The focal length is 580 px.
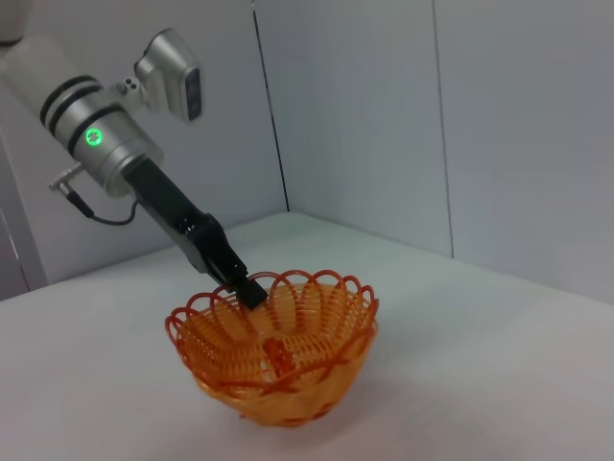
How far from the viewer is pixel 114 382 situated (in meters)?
0.530

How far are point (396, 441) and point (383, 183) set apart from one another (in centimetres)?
41.9

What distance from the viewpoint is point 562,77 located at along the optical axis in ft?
1.632

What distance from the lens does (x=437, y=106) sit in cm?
62.7

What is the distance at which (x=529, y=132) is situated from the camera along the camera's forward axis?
0.540 meters

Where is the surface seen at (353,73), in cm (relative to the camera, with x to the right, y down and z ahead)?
(5.1, -20.2, 74.1)

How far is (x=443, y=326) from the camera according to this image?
1.733 feet

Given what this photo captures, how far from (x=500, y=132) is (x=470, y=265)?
6.15 inches

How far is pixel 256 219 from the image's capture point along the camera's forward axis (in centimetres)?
97.9

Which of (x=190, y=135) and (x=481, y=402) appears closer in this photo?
(x=481, y=402)

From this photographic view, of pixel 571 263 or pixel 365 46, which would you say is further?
pixel 365 46

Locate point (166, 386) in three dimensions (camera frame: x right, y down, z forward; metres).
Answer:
(-0.128, 0.135, 0.510)

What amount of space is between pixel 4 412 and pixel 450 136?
504 mm

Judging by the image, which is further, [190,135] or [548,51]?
[190,135]

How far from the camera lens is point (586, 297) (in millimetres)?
536

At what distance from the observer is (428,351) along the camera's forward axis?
489mm

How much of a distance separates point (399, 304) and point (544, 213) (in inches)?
6.44
